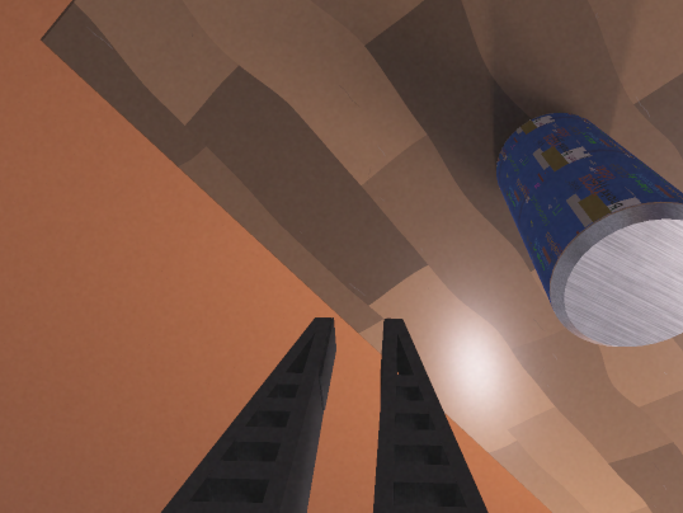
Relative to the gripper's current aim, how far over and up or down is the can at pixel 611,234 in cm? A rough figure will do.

right 8, up 1

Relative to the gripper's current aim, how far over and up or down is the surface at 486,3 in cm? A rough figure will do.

right 5, up 7

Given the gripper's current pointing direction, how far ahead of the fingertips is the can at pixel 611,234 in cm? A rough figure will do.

4

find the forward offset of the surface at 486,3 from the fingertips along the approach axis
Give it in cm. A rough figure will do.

16

